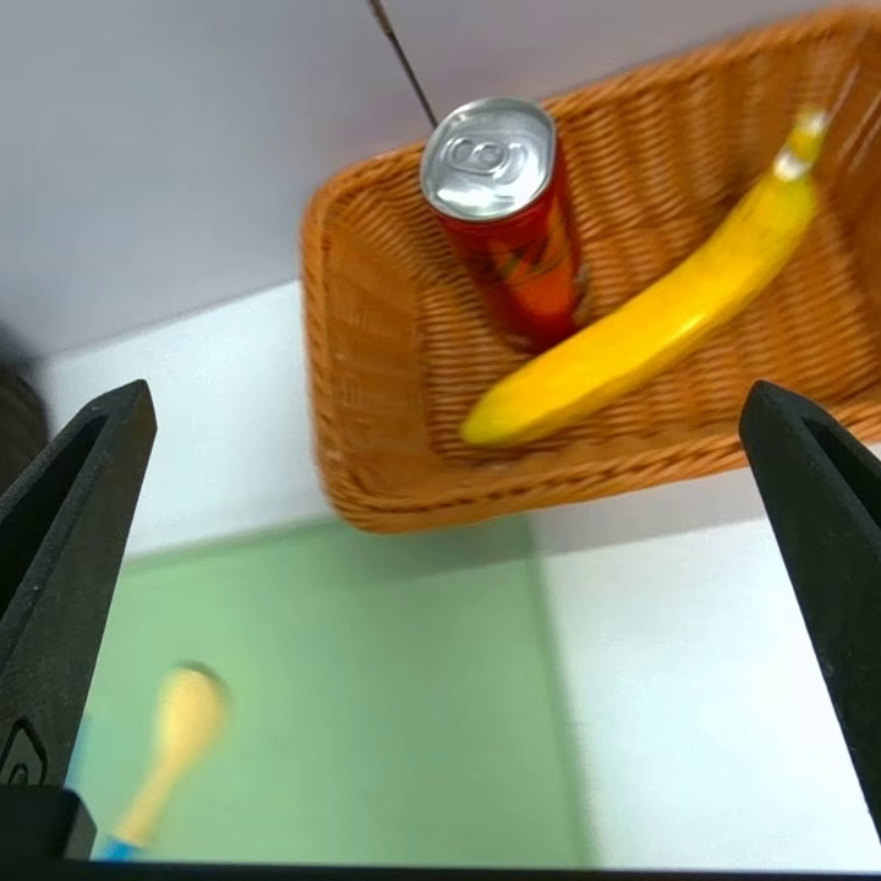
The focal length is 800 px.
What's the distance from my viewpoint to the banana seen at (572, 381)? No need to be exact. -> Around 15 inches
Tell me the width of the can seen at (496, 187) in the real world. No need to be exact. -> Around 2 inches
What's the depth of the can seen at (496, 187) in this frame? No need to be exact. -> Around 12 inches
